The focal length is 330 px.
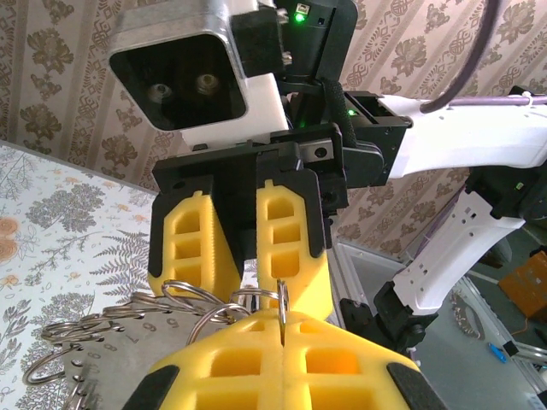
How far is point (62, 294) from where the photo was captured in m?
0.412

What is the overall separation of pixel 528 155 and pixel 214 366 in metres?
0.370

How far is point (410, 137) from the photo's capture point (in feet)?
0.858

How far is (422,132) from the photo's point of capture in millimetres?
266

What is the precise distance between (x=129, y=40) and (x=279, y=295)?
9.6 cm

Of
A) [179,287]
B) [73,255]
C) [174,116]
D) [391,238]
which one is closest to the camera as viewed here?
[179,287]

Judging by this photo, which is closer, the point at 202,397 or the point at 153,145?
the point at 202,397

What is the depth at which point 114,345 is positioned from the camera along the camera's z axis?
124 mm

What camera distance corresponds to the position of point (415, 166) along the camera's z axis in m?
0.284

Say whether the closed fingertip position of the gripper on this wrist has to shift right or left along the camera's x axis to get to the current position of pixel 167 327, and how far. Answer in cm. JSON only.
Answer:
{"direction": "left", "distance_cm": 4.0}

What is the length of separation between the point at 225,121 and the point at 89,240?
439 millimetres

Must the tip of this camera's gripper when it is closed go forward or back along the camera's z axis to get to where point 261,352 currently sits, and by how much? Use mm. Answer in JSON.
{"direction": "back", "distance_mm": 24}

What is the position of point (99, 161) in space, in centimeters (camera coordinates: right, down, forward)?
(-35.9, -9.0, 67.1)

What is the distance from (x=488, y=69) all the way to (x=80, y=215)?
78.3 centimetres

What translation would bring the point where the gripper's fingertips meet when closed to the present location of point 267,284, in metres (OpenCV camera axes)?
(-0.005, -0.007, 0.022)

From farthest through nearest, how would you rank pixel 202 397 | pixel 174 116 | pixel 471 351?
pixel 471 351 > pixel 174 116 > pixel 202 397

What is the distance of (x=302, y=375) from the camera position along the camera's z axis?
0.198 feet

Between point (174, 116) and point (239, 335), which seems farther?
point (174, 116)

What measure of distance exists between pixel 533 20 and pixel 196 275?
2.537 feet

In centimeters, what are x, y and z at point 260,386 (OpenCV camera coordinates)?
(-0.3, 3.2, 5.8)

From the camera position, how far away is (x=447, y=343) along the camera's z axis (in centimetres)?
71.8

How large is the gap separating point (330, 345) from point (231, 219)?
0.106 metres

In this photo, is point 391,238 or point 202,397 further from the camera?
point 391,238

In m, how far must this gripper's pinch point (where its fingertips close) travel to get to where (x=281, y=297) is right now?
0.009

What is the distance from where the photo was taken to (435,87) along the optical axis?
0.652 meters

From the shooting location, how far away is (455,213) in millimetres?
437

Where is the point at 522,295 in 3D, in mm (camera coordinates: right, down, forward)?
(2240, 815, 2996)
